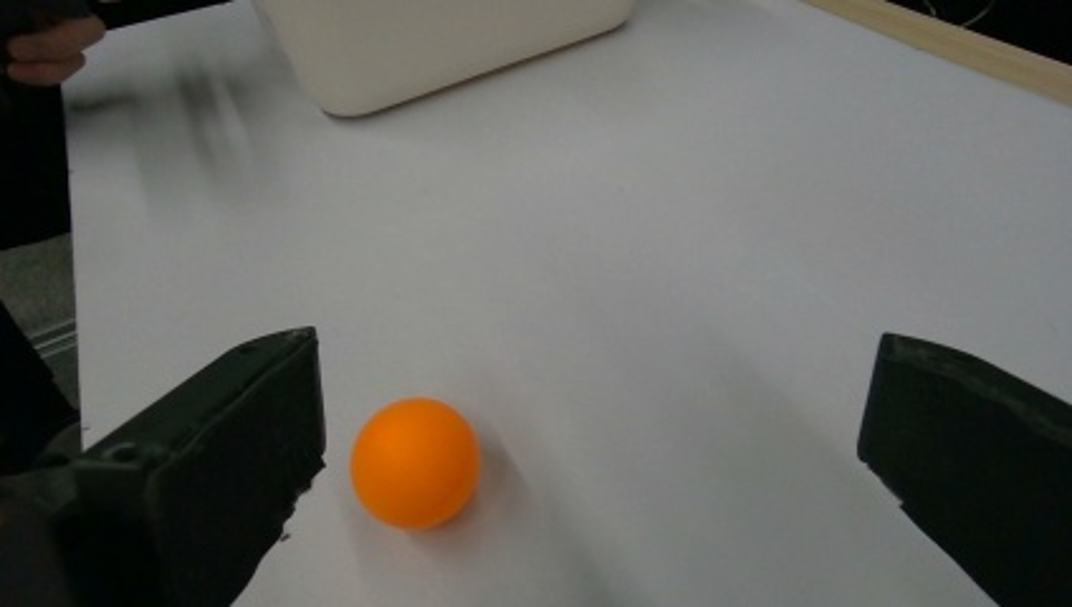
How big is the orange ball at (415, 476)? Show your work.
Actual span ≈ 3.9 cm
Endpoints: (415, 398), (415, 529)
Span in pixels = 529 - 398 = 131 px
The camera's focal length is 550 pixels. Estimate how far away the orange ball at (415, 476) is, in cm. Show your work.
Distance from the camera = focal length * actual span / span in pixels = 550 * 3.9 / 131 = 16.4 cm
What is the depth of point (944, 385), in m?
0.07
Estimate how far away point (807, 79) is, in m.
0.33
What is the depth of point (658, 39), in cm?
38.2
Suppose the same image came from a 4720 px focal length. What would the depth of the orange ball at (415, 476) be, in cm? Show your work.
Distance from the camera = focal length * actual span / span in pixels = 4720 * 3.9 / 131 = 140.5 cm
